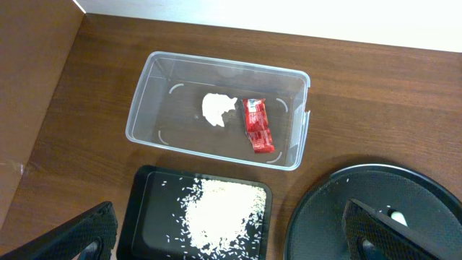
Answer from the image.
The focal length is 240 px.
left or right from the gripper to the red wrapper @ (257, 126) = right
gripper approach distance the red wrapper @ (257, 126) = 38.2 centimetres
the black tray @ (143, 245) offset left or right of the gripper = left 17.5 centimetres
the black tray @ (143, 245) offset from fingertips along pointing direction = 24.2 centimetres
Image-frame vertical shift to point the gripper at the black tray @ (143, 245) = down
